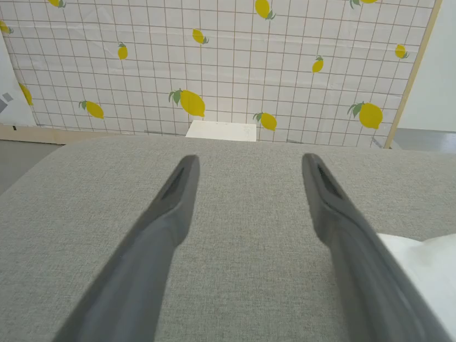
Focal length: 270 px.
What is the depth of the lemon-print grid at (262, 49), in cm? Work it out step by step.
Actual size ≈ 122.6 cm
Edge pixels: (7, 35), (413, 58)
Size in pixels = sqrt((413 - 7)^2 + (58 - 35)^2) = 407 px
Depth = focal length * actual size / size in pixels = 270 * 122.6 / 407 = 81.3 cm
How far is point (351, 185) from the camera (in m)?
0.309
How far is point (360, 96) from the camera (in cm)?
85.0
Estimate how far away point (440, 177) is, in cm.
33.1
